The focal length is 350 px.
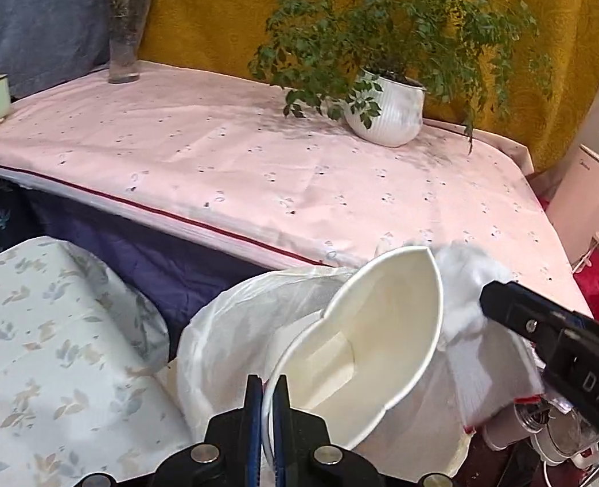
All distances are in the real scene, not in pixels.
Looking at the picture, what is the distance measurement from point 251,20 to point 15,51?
67.7 cm

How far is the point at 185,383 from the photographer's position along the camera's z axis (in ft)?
0.768

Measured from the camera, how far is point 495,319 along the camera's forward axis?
0.150m

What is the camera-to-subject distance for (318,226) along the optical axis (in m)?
0.392

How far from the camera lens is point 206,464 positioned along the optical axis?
6.6cm

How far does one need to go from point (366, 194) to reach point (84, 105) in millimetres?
673

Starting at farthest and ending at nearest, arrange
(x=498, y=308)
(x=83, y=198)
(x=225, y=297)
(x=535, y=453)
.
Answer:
(x=535, y=453), (x=83, y=198), (x=225, y=297), (x=498, y=308)

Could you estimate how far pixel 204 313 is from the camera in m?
0.286

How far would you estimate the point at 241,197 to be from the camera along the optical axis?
39.8 cm

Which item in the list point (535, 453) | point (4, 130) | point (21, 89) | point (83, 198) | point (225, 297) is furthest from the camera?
point (21, 89)

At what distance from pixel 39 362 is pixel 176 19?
1.045 m

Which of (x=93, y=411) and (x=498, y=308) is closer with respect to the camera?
(x=498, y=308)

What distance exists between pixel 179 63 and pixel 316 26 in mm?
709

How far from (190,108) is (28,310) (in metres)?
0.539

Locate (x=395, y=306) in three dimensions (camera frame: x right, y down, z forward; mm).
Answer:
(40, 25, 142)

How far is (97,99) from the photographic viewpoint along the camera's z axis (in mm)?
720

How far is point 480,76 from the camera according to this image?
0.576 meters

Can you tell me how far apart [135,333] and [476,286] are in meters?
0.504

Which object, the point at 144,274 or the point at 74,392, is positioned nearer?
the point at 74,392

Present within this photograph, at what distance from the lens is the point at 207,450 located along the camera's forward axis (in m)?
0.071

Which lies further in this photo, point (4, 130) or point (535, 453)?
point (4, 130)

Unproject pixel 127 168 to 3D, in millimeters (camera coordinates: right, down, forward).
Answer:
(-219, -103, 413)

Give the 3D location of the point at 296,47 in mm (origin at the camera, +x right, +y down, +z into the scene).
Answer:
(3, -345, 553)
